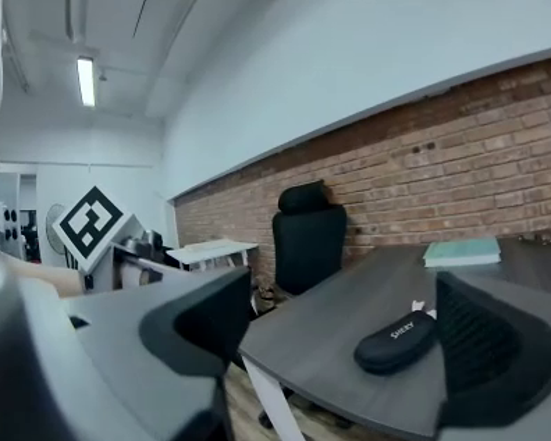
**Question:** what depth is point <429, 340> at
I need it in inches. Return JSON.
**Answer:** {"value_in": 11.5}

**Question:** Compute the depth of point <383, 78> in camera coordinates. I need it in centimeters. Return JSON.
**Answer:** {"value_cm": 67.1}

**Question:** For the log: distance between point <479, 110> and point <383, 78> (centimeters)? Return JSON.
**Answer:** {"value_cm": 44.2}

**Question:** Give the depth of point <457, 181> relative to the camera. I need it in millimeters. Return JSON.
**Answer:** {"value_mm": 632}

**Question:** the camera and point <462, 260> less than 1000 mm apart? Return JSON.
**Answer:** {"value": true}

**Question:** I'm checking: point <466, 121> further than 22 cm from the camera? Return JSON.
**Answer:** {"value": true}

